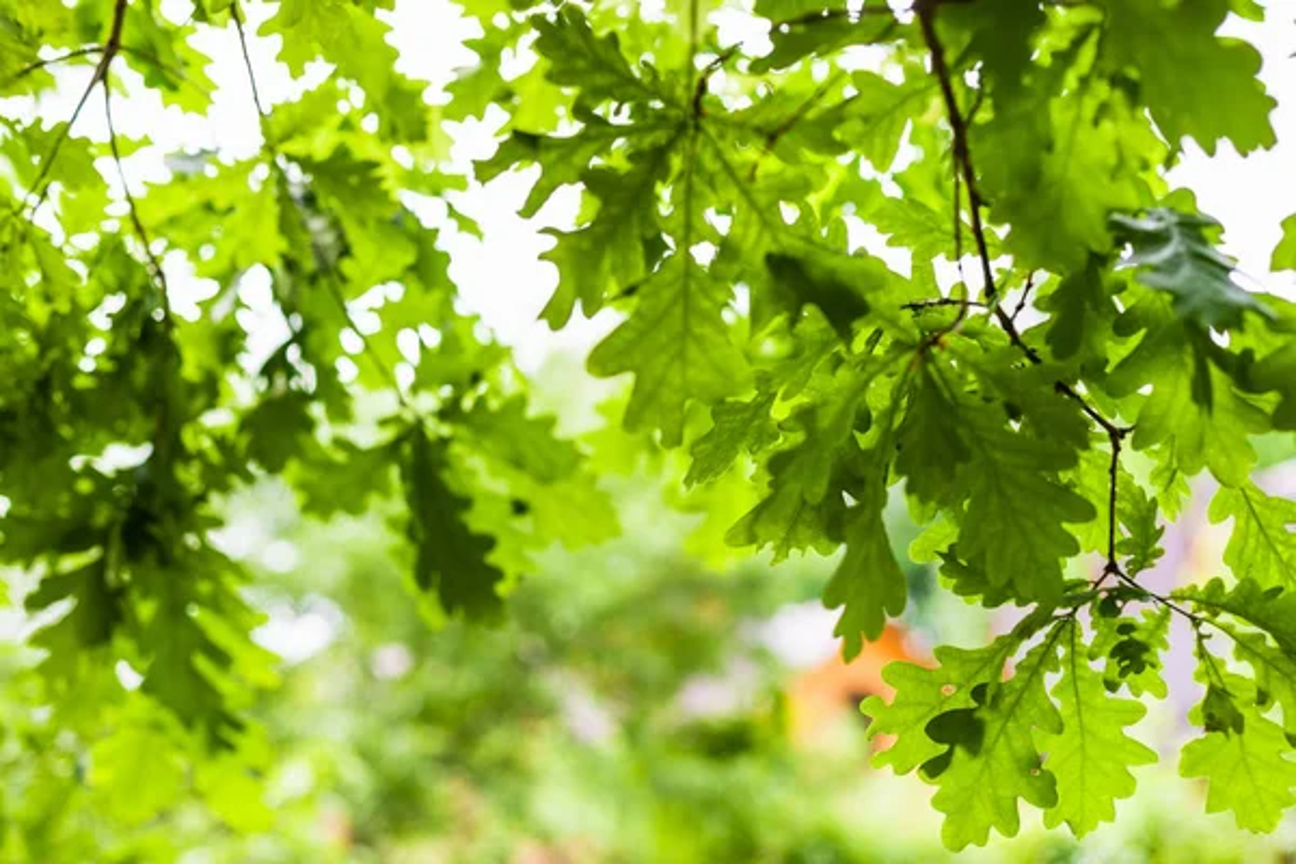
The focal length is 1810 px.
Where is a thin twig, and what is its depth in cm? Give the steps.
Position in the image: (137, 214)
Endpoints: (104, 74), (169, 329)
Size in pixels = √((169 − 104)² + (329 − 74)²) = 263 px
Actual size ≈ 13.7 cm
Distance = focal length × actual size ÷ size in pixels = 1810 × 13.7 ÷ 263 = 94.3 cm
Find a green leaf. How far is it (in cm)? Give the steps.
Position in the image: (999, 754)
Endpoints: (953, 849), (1059, 625)
Size in pixels = √((1059 − 953)² + (849 − 625)²) = 248 px
Actual size ≈ 10.1 cm
Distance = focal length × actual size ÷ size in pixels = 1810 × 10.1 ÷ 248 = 73.7 cm
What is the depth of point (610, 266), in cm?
69.2
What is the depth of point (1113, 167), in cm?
66.6
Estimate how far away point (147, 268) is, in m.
0.969
